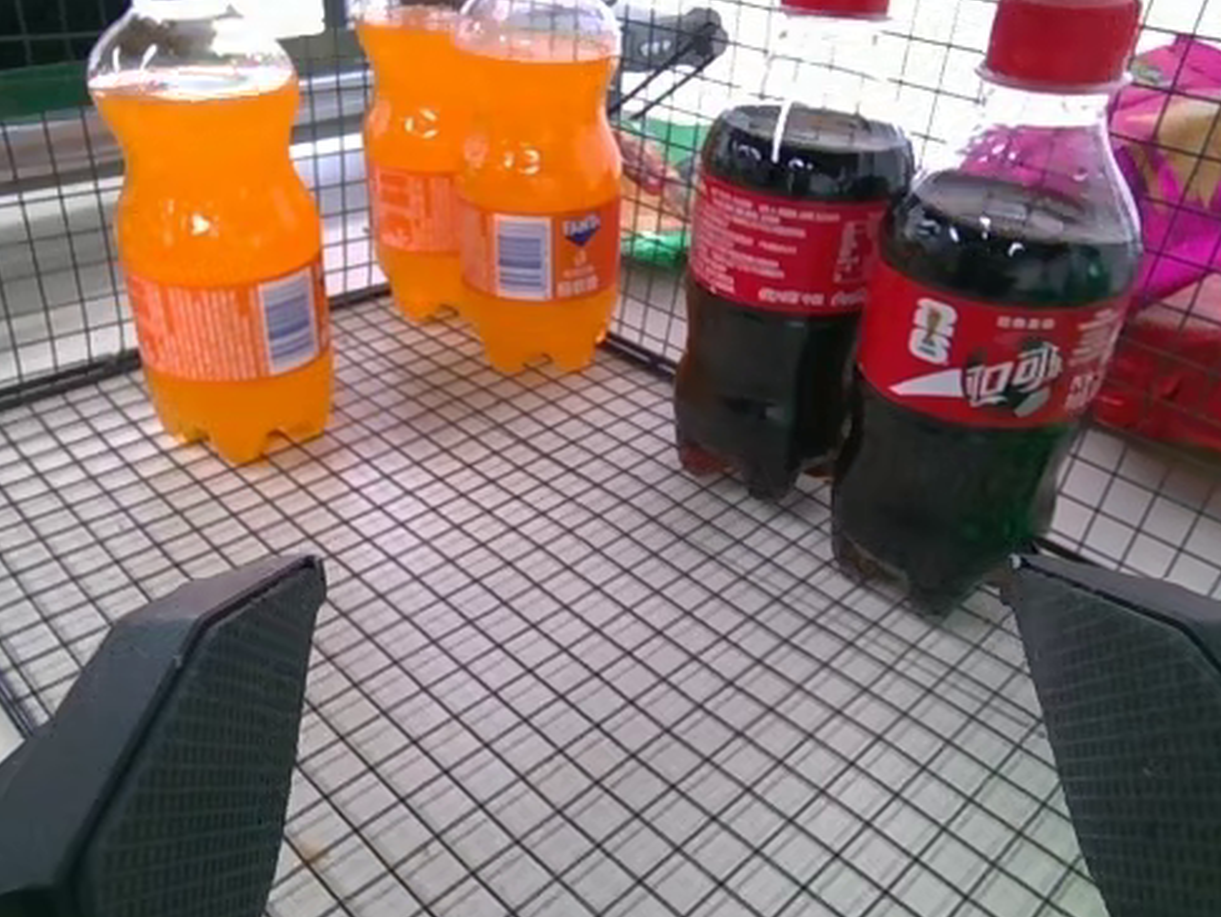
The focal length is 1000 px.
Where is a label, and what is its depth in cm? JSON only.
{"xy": [958, 360], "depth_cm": 24.2}
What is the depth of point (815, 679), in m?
0.271
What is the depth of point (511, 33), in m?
0.334
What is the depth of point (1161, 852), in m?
0.077
